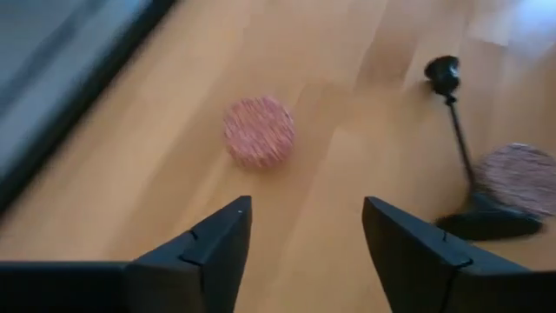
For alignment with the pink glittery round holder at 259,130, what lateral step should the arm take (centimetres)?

2.9 left

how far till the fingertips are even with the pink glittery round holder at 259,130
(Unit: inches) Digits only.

5.4

